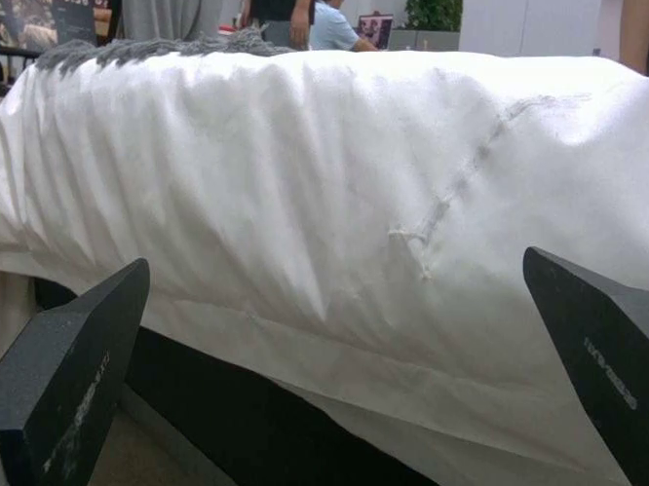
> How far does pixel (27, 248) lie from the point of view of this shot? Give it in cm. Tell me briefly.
Pixel (27, 248) sits 71.9 cm from the camera.
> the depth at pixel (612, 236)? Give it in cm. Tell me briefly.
From the lens, pixel (612, 236) is about 19.6 cm away.
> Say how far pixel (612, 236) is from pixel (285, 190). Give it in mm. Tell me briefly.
The distance from pixel (612, 236) to pixel (285, 190) is 184 mm.
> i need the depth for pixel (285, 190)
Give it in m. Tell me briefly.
Measured from the camera, pixel (285, 190) is 0.310 m away.
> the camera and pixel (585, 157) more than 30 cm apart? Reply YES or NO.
NO
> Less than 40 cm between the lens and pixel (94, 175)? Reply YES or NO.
NO
